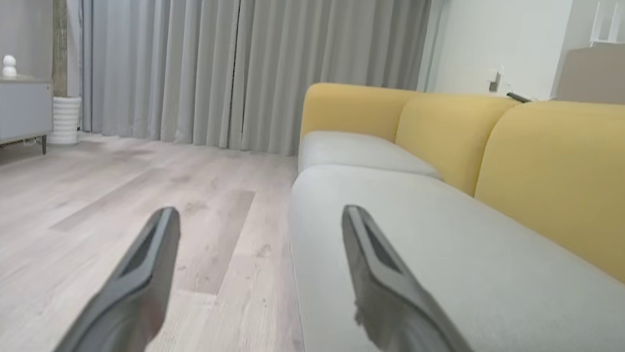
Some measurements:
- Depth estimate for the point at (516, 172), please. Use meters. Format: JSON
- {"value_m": 1.374}
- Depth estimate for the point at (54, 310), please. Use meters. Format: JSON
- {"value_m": 0.970}
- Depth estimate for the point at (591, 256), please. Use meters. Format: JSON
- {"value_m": 0.998}
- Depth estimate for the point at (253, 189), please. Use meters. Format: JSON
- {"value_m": 2.412}
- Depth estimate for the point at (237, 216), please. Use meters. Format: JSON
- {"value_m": 1.897}
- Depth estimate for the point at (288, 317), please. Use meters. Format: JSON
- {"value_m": 1.154}
